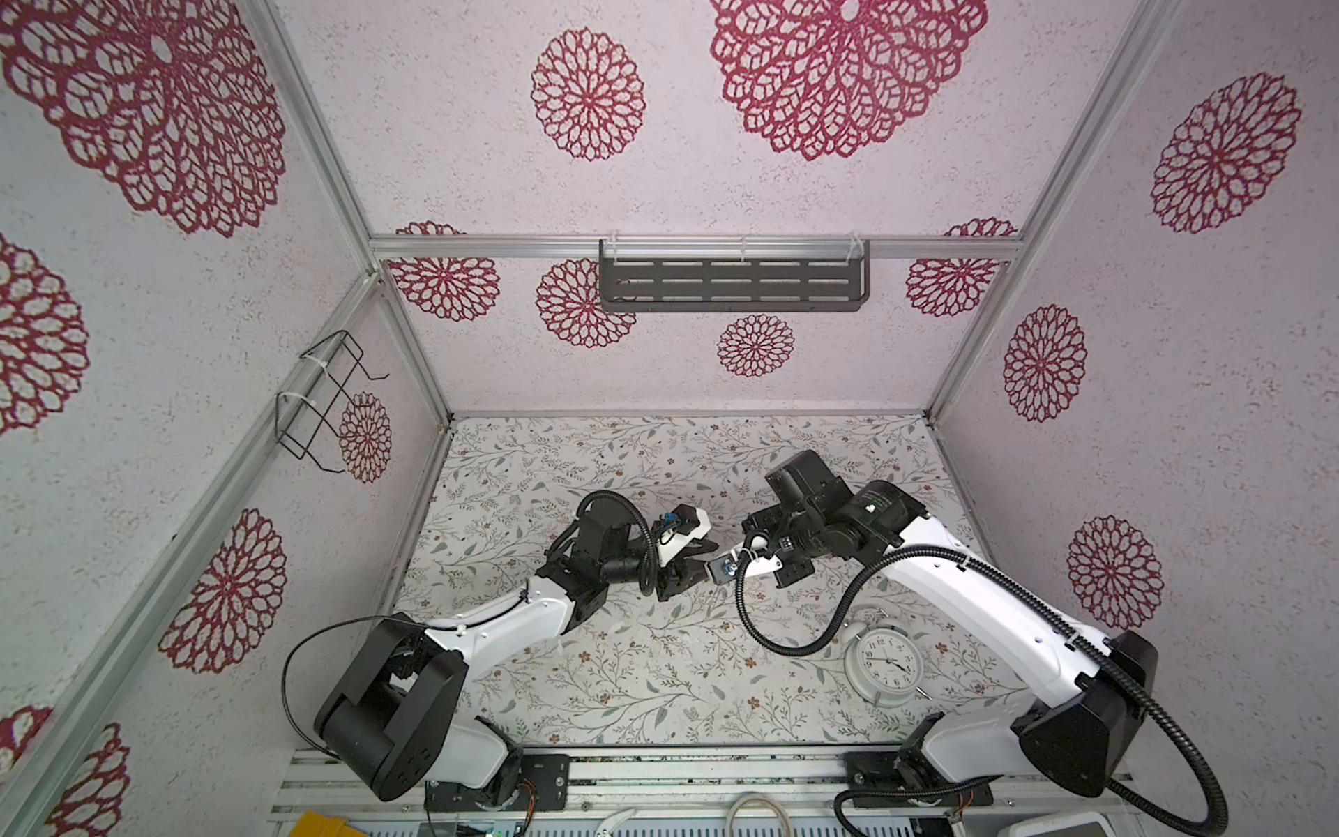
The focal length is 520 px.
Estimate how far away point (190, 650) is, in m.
0.615
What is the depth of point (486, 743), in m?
0.608
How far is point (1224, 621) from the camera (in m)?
0.639
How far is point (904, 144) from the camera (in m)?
0.834
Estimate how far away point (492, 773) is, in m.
0.638
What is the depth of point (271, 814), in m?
0.737
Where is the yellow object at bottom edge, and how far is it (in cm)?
(315, 824), 70.4 cm
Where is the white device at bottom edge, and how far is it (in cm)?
(1085, 824), 68.7 cm
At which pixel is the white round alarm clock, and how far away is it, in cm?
(883, 666), 82.6 cm
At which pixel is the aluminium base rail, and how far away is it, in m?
(618, 784), 0.770 m
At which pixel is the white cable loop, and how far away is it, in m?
(731, 810), 0.720 m
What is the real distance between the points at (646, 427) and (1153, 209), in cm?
91.7
